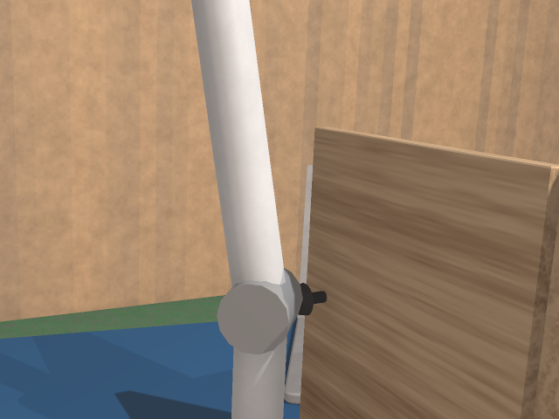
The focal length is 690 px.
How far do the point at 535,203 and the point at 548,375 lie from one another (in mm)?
101

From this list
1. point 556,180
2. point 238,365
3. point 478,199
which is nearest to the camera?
point 556,180

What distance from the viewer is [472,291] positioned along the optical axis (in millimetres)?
442

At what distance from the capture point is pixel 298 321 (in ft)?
2.970

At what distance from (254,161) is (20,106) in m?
2.267

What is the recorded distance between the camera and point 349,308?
564 millimetres

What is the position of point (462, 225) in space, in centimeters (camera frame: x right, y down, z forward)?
(11.7, 1.0, 44.7)

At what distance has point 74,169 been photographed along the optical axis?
266.6 cm

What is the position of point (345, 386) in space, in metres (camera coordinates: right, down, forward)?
(0.055, 0.147, 0.577)

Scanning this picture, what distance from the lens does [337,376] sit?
58.6cm

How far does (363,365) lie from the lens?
1.810ft

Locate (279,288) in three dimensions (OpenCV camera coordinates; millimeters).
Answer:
(0, 58, 509)

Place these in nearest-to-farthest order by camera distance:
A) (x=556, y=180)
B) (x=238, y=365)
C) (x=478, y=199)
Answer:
(x=556, y=180) < (x=478, y=199) < (x=238, y=365)

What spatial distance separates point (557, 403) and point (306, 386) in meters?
0.272

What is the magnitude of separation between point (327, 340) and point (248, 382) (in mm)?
100

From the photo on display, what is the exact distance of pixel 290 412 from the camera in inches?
27.11

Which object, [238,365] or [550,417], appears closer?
[550,417]

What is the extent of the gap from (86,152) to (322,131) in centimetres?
224.1

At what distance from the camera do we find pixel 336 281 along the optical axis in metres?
0.579

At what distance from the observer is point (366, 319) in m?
0.545

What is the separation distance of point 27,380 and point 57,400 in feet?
0.200
